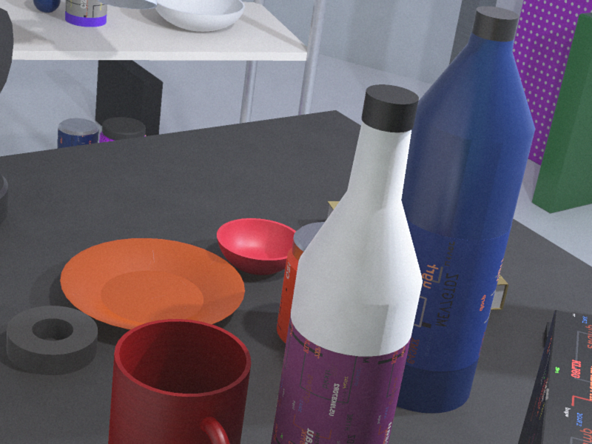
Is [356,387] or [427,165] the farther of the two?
[427,165]

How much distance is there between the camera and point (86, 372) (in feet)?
2.820

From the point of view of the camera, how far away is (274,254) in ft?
3.472

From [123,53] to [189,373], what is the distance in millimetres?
970

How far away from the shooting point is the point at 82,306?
2.986 feet

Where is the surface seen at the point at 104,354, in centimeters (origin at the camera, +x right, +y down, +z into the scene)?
(-15.2, 10.6, 88.4)

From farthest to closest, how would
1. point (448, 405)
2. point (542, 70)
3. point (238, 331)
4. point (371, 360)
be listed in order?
1. point (542, 70)
2. point (238, 331)
3. point (448, 405)
4. point (371, 360)

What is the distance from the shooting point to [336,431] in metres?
0.681

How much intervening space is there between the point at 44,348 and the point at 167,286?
0.161 meters

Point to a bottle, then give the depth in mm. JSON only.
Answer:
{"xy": [355, 295], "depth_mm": 640}

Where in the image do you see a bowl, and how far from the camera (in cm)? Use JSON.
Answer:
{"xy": [256, 245], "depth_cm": 106.5}

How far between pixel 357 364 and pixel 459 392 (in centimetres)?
23.8

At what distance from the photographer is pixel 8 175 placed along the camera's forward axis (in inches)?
45.13

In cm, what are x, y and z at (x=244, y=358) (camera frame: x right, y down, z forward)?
(-3.3, 8.7, 71.1)

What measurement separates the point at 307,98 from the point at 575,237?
117.8 cm

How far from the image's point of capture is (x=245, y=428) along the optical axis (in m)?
0.823

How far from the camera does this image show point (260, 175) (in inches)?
48.29

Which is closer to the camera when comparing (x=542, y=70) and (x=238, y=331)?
(x=238, y=331)

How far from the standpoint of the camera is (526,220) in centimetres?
276.6
